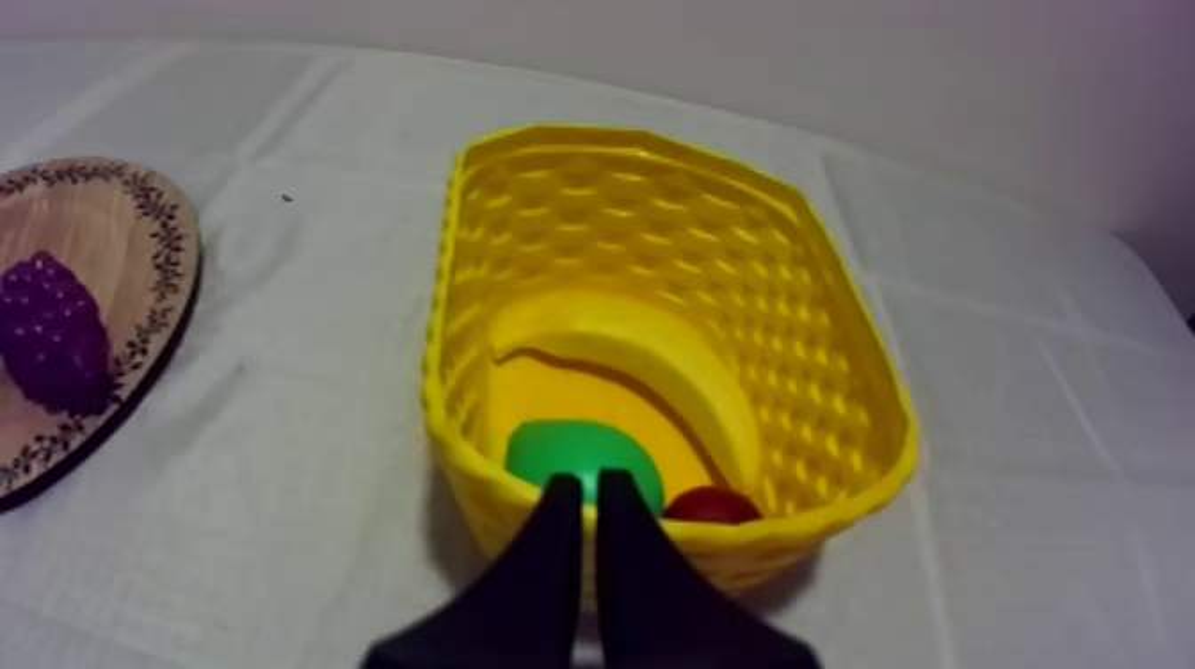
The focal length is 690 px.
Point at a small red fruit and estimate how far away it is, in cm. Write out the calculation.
Pixel: (712, 506)
Edges: (670, 501), (757, 507)
Apparent size = √((757 - 670)² + (507 - 501)²) = 87 px
Physical size ≈ 3.7 cm
Depth = focal length · physical size / apparent size = 690 · 3.7 / 87 = 29.3 cm
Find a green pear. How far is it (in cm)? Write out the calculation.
Pixel: (573, 452)
Edges: (507, 446), (661, 476)
Apparent size = √((661 - 507)² + (476 - 446)²) = 157 px
Physical size ≈ 6.6 cm
Depth = focal length · physical size / apparent size = 690 · 6.6 / 157 = 29.0 cm
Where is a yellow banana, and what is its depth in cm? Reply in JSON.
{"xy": [649, 356], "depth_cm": 35.9}
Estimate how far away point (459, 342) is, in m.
0.272
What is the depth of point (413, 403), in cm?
32.0
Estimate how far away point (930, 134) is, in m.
0.631
